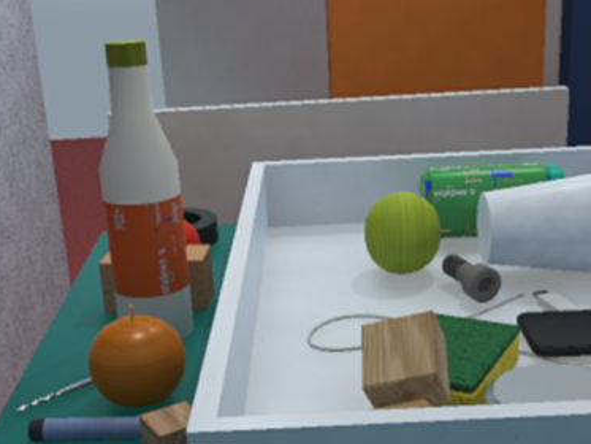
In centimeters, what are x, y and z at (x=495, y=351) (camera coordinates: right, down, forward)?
(13.2, 8.5, 57.7)

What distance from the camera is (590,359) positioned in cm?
62.2

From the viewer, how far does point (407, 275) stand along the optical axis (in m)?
0.81

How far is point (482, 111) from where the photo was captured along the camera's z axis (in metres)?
1.21

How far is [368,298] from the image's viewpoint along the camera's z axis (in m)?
0.76

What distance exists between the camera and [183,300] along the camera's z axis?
70.1cm

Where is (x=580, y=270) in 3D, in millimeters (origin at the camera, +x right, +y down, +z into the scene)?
(253, 43, 775)

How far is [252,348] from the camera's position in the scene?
671 millimetres

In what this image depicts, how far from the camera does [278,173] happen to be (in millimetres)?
974

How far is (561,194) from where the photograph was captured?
757 mm

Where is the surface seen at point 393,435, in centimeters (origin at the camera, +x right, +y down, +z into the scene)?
(4.6, 10.0, 40.6)

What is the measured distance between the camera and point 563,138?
1223 millimetres
